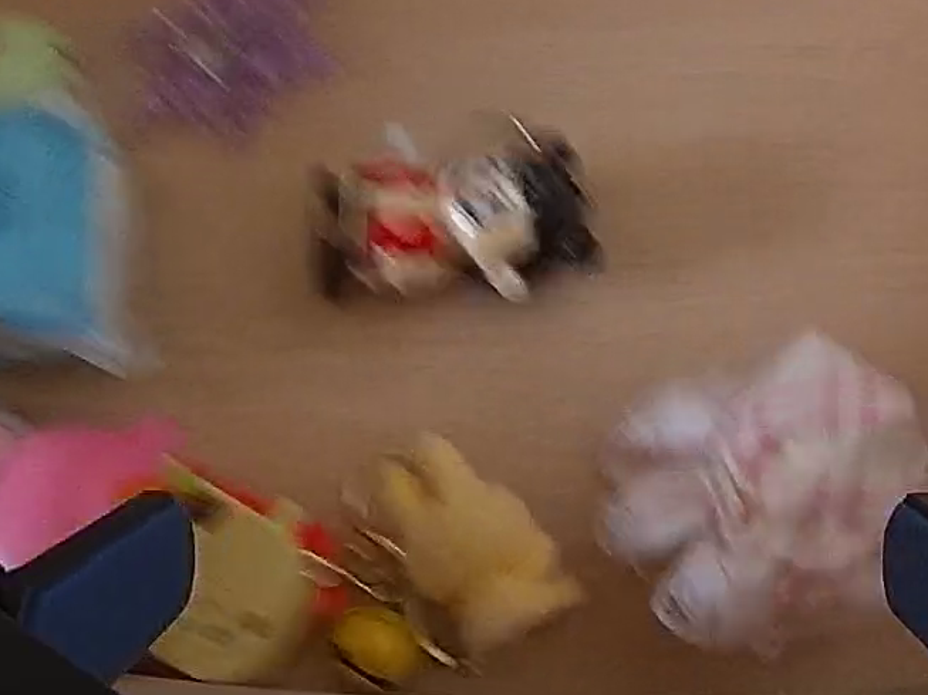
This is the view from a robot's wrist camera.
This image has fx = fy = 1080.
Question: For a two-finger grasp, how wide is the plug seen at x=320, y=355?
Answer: I don't see the plug anywhere in the frame.

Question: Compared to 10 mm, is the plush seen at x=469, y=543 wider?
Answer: Yep

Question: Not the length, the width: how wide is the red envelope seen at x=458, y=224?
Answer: I can't see the red envelope here.

